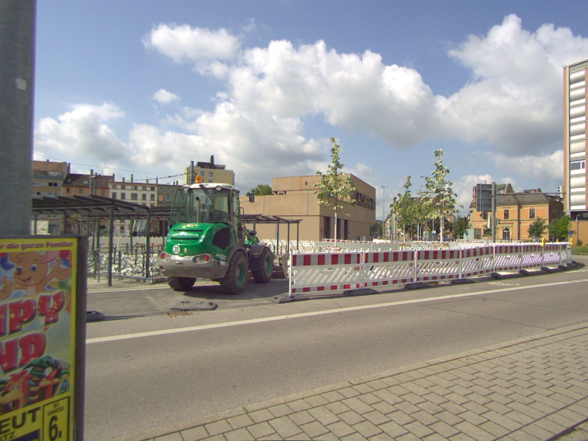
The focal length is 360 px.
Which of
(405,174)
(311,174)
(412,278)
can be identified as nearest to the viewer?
(412,278)

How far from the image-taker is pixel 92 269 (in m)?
13.0

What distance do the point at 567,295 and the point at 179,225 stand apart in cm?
917

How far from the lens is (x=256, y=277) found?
10766 millimetres

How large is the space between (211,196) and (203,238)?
124 cm

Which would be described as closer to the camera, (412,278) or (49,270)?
(49,270)

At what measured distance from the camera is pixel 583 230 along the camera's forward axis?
66.4 meters

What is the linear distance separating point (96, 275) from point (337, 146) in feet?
36.8

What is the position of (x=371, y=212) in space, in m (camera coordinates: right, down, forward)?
(10.15, -0.95, 47.81)

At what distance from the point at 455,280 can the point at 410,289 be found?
2.59 metres

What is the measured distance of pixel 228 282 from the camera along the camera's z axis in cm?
876

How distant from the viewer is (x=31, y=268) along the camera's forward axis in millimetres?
5894

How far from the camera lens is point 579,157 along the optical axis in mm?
77742

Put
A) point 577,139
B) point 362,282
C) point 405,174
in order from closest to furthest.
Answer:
point 362,282 → point 405,174 → point 577,139

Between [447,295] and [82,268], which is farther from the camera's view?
[82,268]

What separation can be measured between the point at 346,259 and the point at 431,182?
12691 millimetres

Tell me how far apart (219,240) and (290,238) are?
17397 mm

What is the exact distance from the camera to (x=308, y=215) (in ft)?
95.7

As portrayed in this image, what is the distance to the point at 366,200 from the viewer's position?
4533 cm

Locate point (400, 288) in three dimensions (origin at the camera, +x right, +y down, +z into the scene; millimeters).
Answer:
(2912, 1787, 9926)

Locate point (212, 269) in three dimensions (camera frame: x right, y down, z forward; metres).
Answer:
(-1.86, 1.07, 8.23)

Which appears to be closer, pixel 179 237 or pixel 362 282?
pixel 179 237

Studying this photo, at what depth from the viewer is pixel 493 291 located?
9289 millimetres
